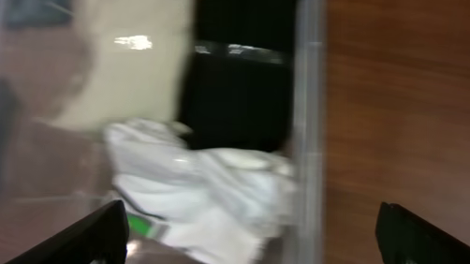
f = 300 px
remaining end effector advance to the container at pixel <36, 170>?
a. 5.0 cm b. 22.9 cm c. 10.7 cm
b.
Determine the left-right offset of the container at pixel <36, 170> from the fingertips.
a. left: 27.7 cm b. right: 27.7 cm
a.
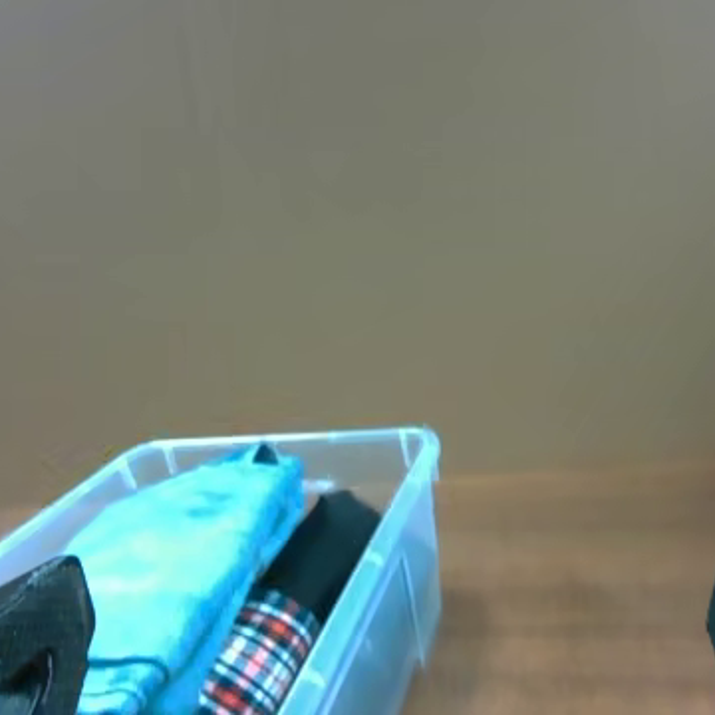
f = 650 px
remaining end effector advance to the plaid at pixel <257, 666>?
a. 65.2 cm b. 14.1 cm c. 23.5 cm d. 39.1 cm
b.
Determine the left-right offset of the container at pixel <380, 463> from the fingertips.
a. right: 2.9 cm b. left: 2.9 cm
b.
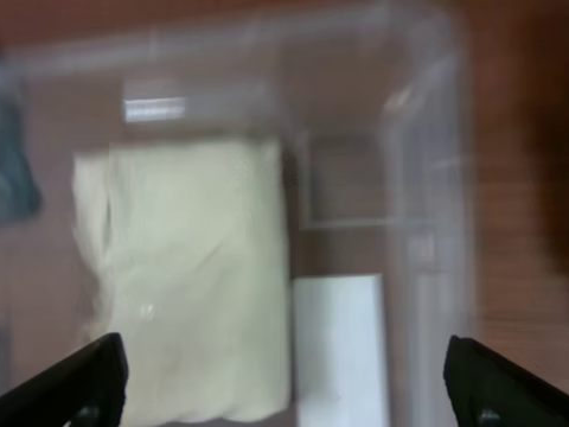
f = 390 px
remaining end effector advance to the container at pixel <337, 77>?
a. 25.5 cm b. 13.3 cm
a.
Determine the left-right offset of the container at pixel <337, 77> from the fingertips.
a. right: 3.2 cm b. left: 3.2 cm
a.
